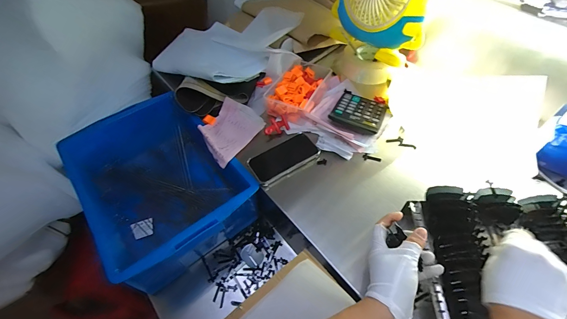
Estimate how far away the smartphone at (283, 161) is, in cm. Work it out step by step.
Edge pixels: (254, 175), (314, 143)
Physical size parallel to the image plane ~ 15.0 cm
Apparent size = sqrt((314 - 254)**2 + (175 - 143)**2) = 68 px
Focal length ~ 280 px
Distance from the camera = focal length * physical size / apparent size = 280 * 15.0 / 68 = 61.8 cm
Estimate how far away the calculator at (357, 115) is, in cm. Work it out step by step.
Edge pixels: (334, 105), (382, 123)
Physical size parallel to the image plane ~ 12.4 cm
Apparent size = sqrt((382 - 334)**2 + (123 - 105)**2) = 51 px
Distance from the camera = focal length * physical size / apparent size = 280 * 12.4 / 51 = 68.1 cm
